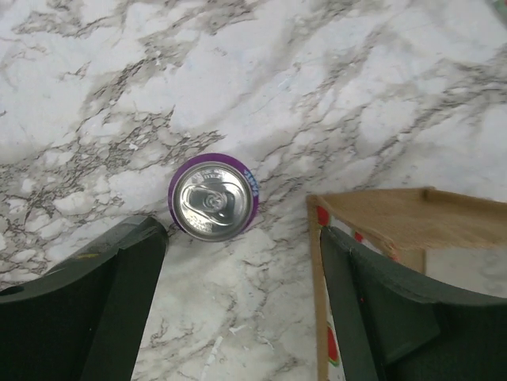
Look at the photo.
- Tell me which is closer to the gripper: the can or the bag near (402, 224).
- The can — that one's closer.
